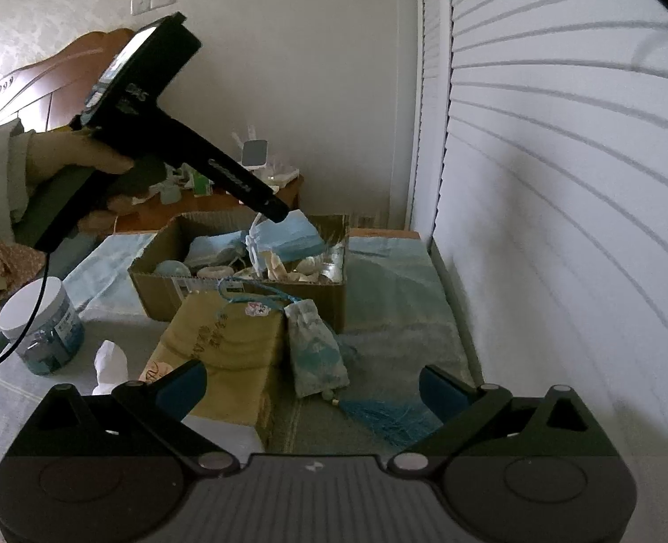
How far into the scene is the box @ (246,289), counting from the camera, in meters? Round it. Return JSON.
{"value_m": 0.29}
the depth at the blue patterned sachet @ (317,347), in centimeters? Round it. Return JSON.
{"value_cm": 26}
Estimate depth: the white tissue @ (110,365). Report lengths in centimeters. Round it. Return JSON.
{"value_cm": 23}
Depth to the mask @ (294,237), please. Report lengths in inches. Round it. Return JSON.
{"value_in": 14}
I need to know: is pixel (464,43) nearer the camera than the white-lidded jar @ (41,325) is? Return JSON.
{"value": false}
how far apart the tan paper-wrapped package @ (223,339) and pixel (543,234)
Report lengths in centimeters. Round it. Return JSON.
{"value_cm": 25}
